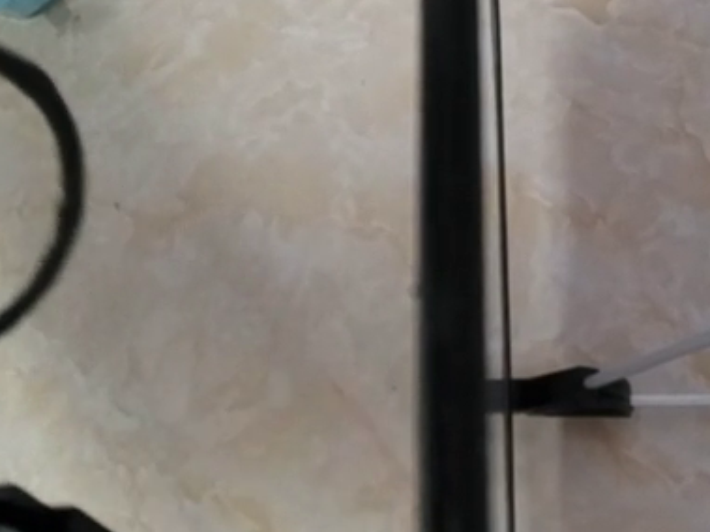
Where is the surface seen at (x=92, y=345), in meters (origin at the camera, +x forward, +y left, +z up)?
(0.476, 0.132, -0.040)

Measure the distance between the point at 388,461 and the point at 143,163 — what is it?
213 millimetres

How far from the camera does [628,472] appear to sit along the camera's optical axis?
0.372m

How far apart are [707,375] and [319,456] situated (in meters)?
0.169

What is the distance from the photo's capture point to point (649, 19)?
1.438ft

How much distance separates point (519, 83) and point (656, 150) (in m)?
0.076

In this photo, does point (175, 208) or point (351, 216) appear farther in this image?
point (175, 208)

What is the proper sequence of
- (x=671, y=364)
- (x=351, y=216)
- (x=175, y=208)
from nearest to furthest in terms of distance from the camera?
(x=671, y=364) < (x=351, y=216) < (x=175, y=208)

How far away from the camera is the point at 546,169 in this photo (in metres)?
0.429

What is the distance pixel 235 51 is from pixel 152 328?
0.158 metres

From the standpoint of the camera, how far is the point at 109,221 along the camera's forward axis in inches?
19.68

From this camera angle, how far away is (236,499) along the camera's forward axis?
42.3cm

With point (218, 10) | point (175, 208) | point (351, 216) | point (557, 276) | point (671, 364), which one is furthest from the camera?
point (218, 10)

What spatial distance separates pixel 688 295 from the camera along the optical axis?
1.272ft

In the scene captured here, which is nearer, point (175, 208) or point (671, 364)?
point (671, 364)

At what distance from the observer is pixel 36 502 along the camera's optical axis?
21.4 centimetres

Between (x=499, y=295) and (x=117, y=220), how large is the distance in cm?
20.9

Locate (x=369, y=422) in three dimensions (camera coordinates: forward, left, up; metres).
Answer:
(0.415, -0.006, -0.068)

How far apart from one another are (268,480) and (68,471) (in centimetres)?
10.7

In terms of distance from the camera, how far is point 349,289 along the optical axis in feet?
1.445

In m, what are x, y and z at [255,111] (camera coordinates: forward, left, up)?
(0.494, 0.052, 0.080)

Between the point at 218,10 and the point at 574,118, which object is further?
the point at 218,10

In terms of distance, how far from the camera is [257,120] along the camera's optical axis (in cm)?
49.2
